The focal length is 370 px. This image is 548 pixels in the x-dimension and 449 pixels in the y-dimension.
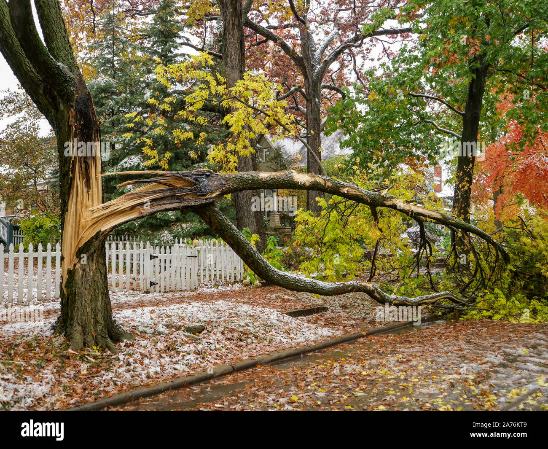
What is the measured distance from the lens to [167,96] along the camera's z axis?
1508 cm

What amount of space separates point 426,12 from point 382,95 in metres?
2.61

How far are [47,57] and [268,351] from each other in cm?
492

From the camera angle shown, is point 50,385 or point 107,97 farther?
point 107,97

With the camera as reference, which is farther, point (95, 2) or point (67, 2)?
point (95, 2)

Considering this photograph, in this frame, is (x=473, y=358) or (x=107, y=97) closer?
(x=473, y=358)

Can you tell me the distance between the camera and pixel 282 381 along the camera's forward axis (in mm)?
4547

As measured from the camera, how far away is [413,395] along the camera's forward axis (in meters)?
4.02

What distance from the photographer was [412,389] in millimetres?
4172

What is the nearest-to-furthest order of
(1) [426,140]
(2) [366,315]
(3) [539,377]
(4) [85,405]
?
(4) [85,405]
(3) [539,377]
(2) [366,315]
(1) [426,140]

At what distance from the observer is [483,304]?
324 inches

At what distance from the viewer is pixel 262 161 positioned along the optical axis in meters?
30.2

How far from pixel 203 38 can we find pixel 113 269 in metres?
14.0

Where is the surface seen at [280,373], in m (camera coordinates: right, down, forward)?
(0.08, 1.94, 4.85)

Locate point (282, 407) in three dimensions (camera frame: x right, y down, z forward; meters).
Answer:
(0.08, 1.83, 3.74)

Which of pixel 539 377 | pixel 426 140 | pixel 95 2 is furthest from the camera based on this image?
pixel 95 2

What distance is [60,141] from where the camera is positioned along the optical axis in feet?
15.7

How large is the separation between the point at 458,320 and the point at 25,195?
704 inches

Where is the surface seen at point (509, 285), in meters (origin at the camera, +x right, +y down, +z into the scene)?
(5.39, 1.40, 8.55)

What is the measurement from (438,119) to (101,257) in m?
16.7

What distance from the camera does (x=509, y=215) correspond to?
9.80 m

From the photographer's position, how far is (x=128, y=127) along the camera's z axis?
15.4 metres
